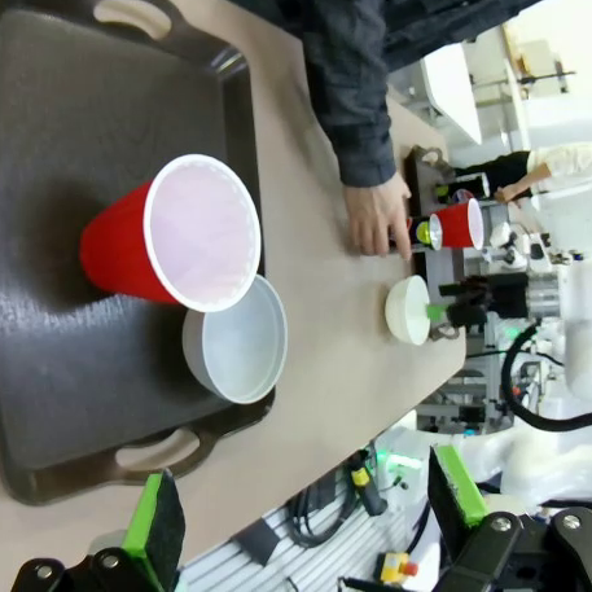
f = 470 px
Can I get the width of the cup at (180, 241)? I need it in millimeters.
about 116 mm
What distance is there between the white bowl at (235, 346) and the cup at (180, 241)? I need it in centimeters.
about 13.7 cm
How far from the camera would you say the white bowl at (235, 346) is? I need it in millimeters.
about 444 mm
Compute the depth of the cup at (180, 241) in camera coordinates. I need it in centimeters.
about 34.6 cm
